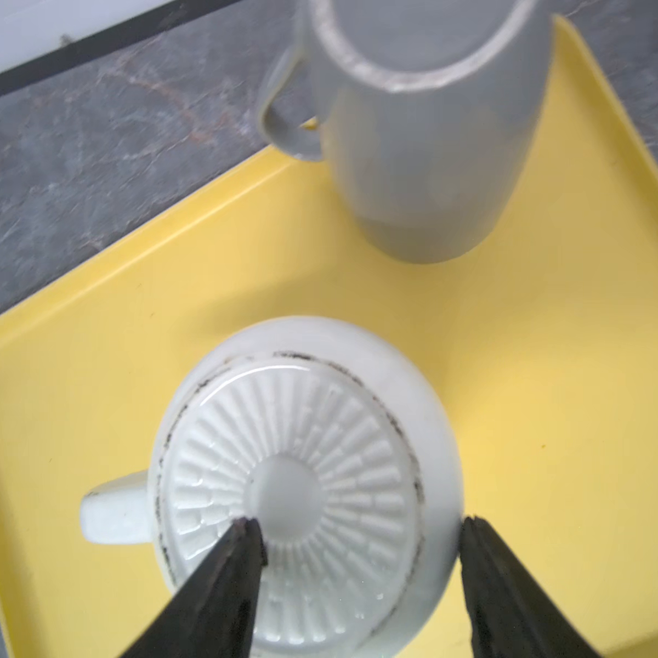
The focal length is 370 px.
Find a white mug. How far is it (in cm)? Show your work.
Pixel: (301, 484)
Edge pixels: (174, 397), (444, 585)
Apparent span = √((444 − 174)² + (585 − 397)²) = 329 px
Physical span ≈ 8.2 cm
Depth = focal length × physical span / apparent span = 370 × 8.2 / 329 = 9.2 cm
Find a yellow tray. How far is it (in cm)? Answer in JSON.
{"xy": [586, 399], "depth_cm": 16.0}
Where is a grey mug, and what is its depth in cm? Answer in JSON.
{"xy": [420, 143], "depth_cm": 9.9}
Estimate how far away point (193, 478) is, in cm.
9.7
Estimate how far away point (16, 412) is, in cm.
21.7
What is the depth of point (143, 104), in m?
0.221
